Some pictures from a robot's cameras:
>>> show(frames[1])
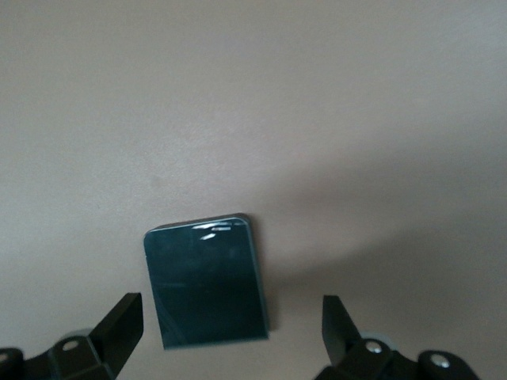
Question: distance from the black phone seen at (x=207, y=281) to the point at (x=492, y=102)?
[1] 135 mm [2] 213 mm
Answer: 2

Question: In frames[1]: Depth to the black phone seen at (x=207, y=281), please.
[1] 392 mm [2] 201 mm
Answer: 2

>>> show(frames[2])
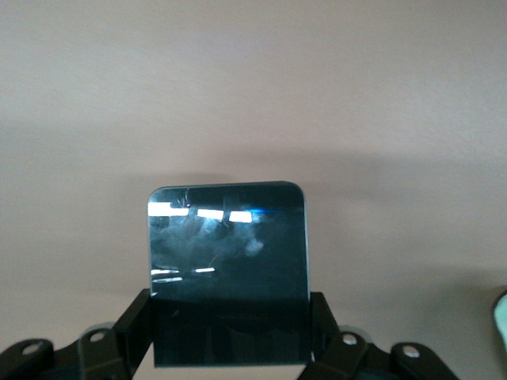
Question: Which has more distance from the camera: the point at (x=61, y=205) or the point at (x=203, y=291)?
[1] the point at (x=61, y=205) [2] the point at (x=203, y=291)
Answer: 1

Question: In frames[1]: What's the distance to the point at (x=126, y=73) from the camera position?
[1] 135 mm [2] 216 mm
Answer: 2

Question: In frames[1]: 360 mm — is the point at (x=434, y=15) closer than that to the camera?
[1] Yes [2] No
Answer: 1

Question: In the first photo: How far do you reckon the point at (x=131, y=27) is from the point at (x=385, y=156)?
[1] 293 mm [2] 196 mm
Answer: 2

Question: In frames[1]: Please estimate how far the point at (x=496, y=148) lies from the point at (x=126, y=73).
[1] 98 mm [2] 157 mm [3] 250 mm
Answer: 3

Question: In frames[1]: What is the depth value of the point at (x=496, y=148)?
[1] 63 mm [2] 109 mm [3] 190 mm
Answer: 3

